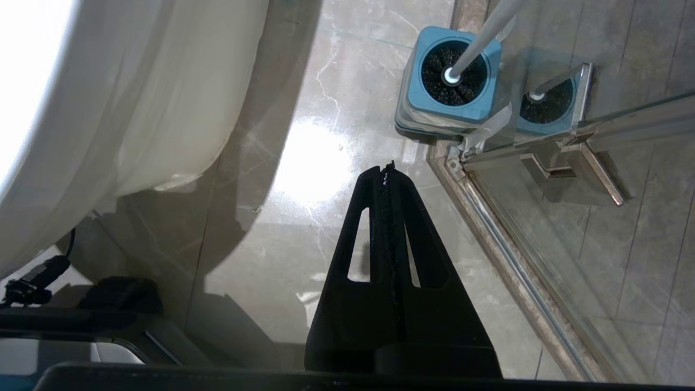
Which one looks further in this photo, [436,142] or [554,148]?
[436,142]

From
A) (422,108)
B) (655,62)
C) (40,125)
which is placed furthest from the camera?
(422,108)

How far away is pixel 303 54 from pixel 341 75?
72mm

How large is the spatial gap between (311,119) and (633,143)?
44.0 cm

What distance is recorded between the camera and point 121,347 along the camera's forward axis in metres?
0.33

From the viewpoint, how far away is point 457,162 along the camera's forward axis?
1.734 feet

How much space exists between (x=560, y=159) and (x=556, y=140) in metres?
0.02

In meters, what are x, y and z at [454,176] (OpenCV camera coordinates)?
(0.155, -0.033, 0.531)

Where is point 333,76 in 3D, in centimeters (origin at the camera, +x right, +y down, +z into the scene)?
(-2.8, -20.0, 58.3)

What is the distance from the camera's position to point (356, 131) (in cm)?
58.0

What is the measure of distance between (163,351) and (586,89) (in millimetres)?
442

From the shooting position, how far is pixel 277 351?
0.57 metres

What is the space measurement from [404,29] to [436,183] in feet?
0.87

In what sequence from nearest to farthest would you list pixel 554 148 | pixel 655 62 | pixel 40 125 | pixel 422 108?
pixel 40 125
pixel 655 62
pixel 554 148
pixel 422 108

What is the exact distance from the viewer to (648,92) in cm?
21.0

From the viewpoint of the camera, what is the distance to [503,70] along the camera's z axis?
16.52 inches

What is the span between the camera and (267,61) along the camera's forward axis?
0.58 metres

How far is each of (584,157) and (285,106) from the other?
438 millimetres

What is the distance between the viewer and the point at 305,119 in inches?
22.77

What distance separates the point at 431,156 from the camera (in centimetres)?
55.9

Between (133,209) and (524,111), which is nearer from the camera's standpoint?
(524,111)

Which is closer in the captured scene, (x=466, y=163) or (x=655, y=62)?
(x=655, y=62)

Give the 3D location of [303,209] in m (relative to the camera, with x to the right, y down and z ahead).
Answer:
(-0.077, 0.019, 0.575)
